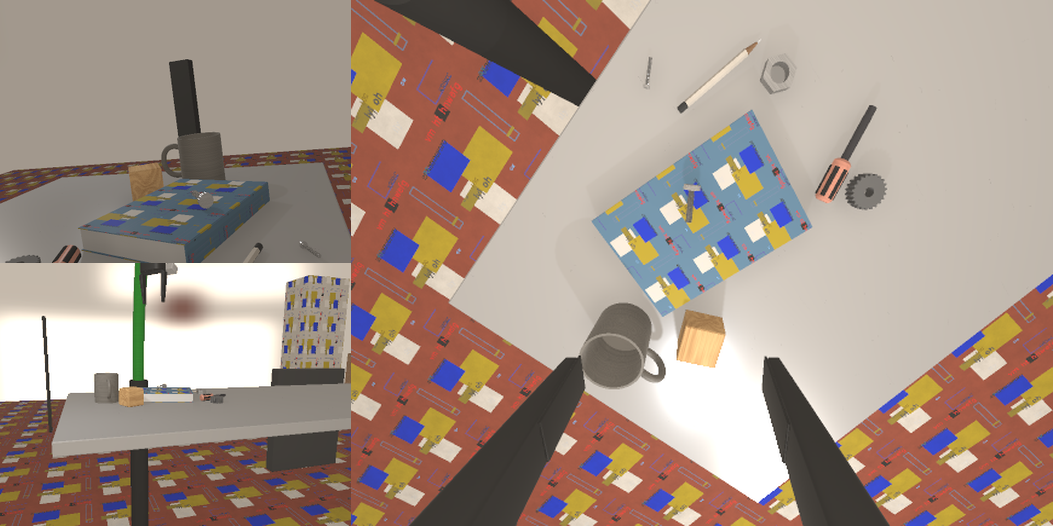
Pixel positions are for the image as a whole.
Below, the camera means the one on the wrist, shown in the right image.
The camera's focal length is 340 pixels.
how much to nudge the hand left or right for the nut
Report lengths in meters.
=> right: 0.105
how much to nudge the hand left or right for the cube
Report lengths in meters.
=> right: 0.014
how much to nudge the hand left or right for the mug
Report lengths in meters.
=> left: 0.104
